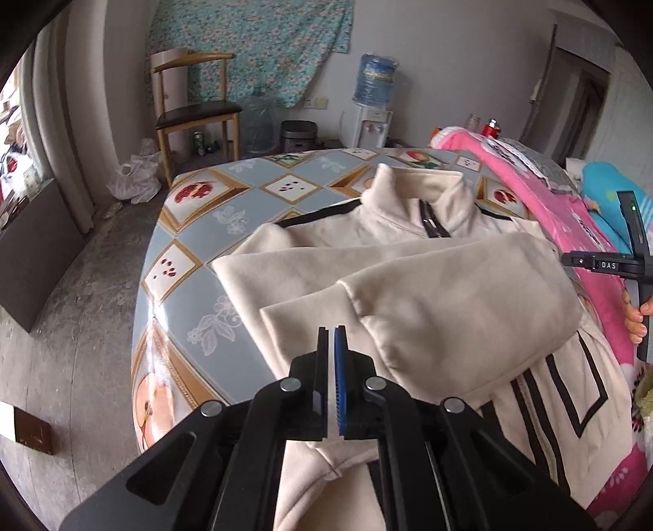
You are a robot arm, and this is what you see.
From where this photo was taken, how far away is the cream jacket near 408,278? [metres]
0.23 m
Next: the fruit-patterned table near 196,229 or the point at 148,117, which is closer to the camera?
the fruit-patterned table near 196,229
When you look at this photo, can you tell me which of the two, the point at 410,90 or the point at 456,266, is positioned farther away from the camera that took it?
the point at 410,90
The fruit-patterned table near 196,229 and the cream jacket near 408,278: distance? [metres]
0.24 m
